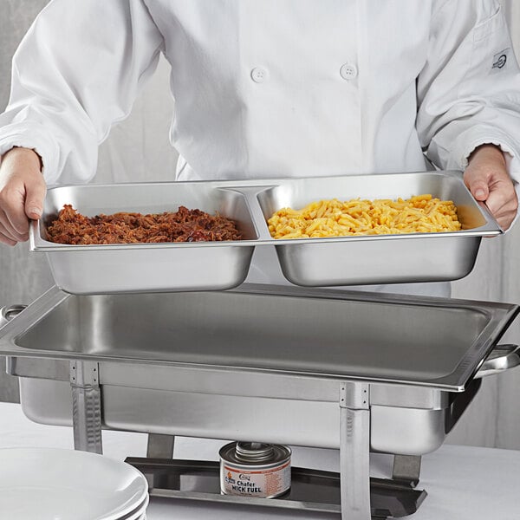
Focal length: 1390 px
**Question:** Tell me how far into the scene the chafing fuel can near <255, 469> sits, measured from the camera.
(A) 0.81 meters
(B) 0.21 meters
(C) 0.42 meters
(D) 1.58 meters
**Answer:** (D) 1.58 meters

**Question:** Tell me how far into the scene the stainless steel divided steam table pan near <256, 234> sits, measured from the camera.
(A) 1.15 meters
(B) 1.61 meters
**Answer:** (B) 1.61 meters

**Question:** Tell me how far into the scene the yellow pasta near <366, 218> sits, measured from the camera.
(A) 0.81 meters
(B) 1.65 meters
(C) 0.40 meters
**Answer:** (B) 1.65 meters

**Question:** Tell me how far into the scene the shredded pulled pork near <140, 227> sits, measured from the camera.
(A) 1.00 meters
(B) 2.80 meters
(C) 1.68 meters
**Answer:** (C) 1.68 meters

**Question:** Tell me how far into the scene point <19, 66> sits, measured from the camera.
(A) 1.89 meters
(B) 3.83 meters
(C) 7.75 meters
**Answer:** (A) 1.89 meters

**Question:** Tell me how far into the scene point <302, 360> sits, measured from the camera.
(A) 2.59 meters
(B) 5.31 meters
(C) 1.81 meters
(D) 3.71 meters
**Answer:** (C) 1.81 meters

